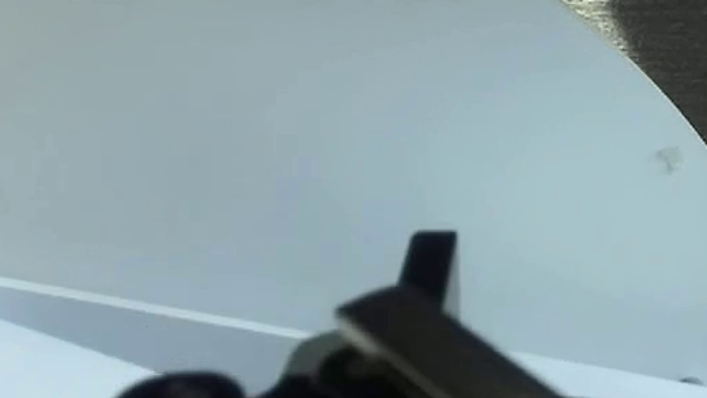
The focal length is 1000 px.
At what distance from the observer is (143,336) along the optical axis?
0.627 m

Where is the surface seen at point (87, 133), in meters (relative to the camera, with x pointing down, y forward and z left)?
(-0.042, 0.658, 0.161)

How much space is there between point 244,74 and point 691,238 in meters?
0.311

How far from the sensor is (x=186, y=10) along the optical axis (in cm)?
63.0

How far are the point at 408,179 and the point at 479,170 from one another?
4.6cm

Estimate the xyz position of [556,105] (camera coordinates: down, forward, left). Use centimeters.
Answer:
(-6.0, 62.9, -13.0)

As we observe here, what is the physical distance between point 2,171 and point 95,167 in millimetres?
56

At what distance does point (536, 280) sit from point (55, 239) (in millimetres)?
307

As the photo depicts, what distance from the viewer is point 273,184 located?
658 millimetres

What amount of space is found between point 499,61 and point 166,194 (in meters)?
0.227

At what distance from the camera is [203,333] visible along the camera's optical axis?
62.8 centimetres

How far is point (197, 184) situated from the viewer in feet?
2.171

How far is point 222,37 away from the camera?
0.633 metres

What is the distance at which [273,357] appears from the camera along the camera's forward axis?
0.629m

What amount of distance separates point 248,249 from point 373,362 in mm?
561

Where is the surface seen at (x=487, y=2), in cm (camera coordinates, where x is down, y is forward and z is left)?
(-12.3, 61.5, -8.3)

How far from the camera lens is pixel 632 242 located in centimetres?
65.0

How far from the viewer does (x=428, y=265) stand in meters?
0.148
